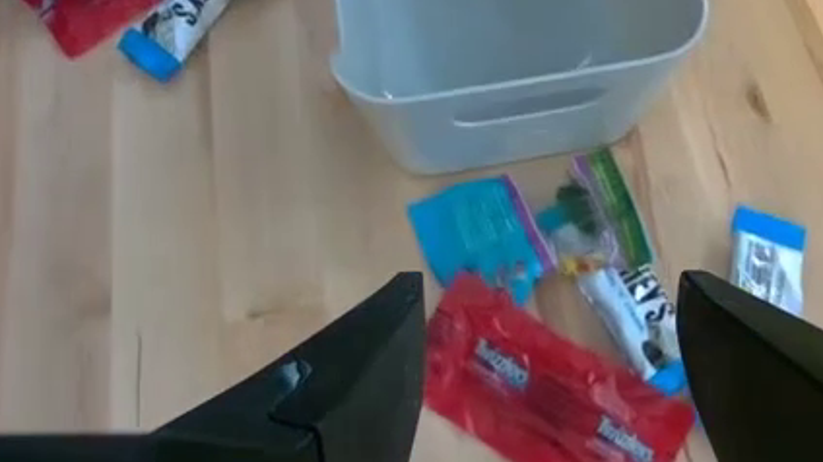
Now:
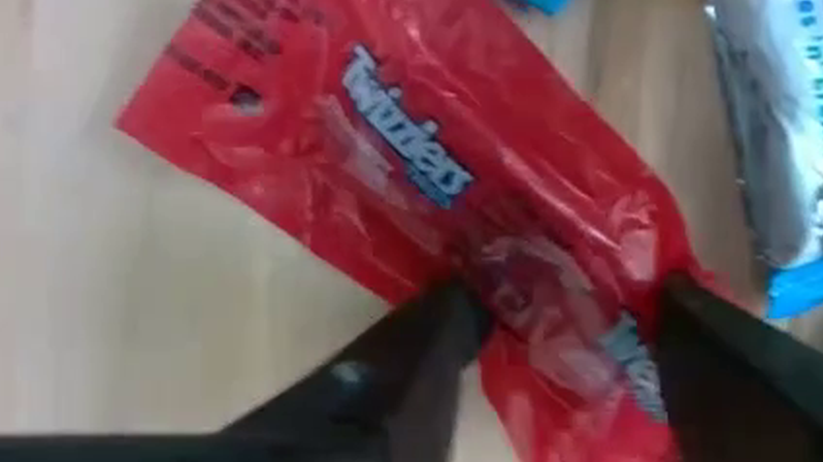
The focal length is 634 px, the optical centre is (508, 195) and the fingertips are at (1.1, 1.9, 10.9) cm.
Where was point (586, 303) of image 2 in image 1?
[585, 415]
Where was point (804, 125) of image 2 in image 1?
[627, 321]
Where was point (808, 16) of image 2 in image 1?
[613, 282]
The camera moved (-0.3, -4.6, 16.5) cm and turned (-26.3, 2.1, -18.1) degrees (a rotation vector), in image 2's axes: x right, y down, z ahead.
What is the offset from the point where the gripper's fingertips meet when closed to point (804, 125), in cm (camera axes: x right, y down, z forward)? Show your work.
In image 1: (627, 321)
Lens distortion: small
Corrected for the turn = (627, 321) rotated by (26.3, -2.1, 18.1) degrees = (605, 57)
Shift in x = 605 − 804 = -199 px
Pixels from centre = 605 − 508 = 97 px
Depth = (focal length × move right − pixels from centre × move ahead) ÷ shift = (634 × (-0.3) − 97 × 16.5) ÷ (-199) = (-190.2 − 1600.5) ÷ (-199) = -1790.7 ÷ (-199) = 9.0 cm
Right of the camera = (x − centre x) × depth ÷ focal length = (804 − 508) × 9.0 ÷ 634 = 4.2 cm
Down from the camera = (y − centre y) × depth ÷ focal length = (125 − 195) × 9.0 ÷ 634 = -1.0 cm
Offset = (right, down, depth) − fingertips = (4.2, -1.0, 9.0) − (1.1, 1.9, 10.9) = (3.1, -2.9, -1.9) cm
Would closing now pinch that exact spot? no
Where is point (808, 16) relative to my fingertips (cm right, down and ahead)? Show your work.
In image 1: (613, 282)
Lens distortion: small
Corrected for the turn = (613, 282) rotated by (26.3, -2.1, 18.1) degrees = (606, 15)
Shift in x = 606 − 808 = -202 px
Pixels from centre = 606 − 508 = 98 px
Depth = (focal length × move right − pixels from centre × move ahead) ÷ shift = (634 × (-0.3) − 98 × 16.5) ÷ (-202) = (-190.2 − 1617) ÷ (-202) = -1807.2 ÷ (-202) = 8.9 cm
Right of the camera = (x − centre x) × depth ÷ focal length = (808 − 508) × 8.9 ÷ 634 = 4.2 cm
Down from the camera = (y − centre y) × depth ÷ focal length = (16 − 195) × 8.9 ÷ 634 = -2.5 cm
Offset = (right, down, depth) − fingertips = (4.2, -2.5, 8.9) − (1.1, 1.9, 10.9) = (3.1, -4.4, -2.0) cm
Would closing now pinch that exact spot? no
